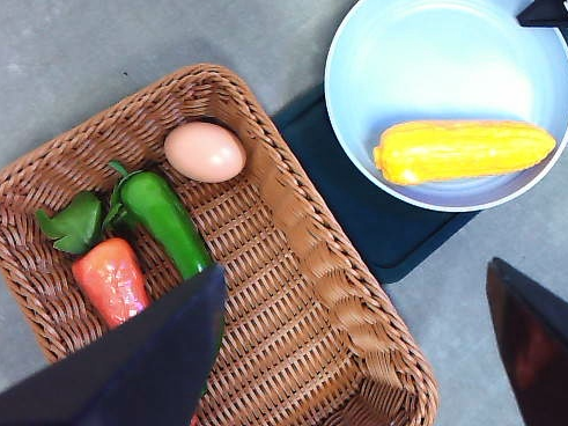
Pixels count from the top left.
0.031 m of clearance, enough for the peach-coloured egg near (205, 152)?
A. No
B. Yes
A.
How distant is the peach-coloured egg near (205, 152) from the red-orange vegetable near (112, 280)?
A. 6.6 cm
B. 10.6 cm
B.
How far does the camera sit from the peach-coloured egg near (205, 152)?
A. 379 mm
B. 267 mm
A.
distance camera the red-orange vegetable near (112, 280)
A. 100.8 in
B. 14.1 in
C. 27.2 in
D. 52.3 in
B.
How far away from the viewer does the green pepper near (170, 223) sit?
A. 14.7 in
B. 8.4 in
A.
